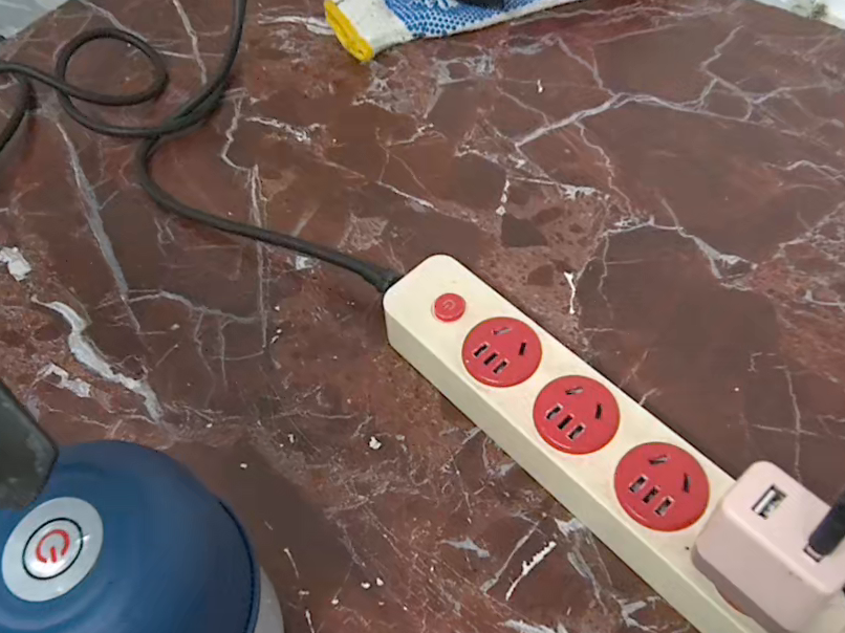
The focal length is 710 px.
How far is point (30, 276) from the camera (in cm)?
43.2
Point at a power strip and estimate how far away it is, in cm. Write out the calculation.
Location: (631, 479)
Endpoints: (593, 530), (680, 437)
Apparent size = sqrt((680 - 593)**2 + (530 - 437)**2) = 127 px
Physical size ~ 5.2 cm
Depth = focal length * physical size / apparent size = 710 * 5.2 / 127 = 29.1 cm
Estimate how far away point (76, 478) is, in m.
0.22
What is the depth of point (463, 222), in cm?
41.8
